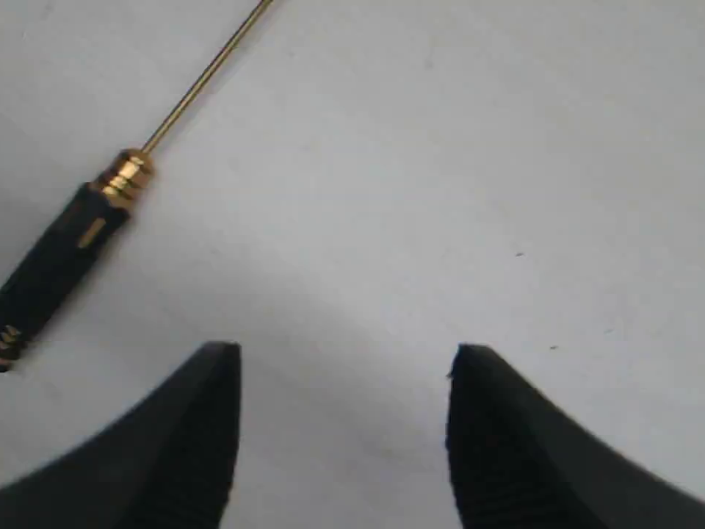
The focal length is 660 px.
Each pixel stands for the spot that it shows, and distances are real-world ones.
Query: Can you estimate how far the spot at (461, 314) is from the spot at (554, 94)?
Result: 9.5cm
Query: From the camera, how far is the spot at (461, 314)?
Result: 25.1cm
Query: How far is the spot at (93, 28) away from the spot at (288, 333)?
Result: 13.2cm
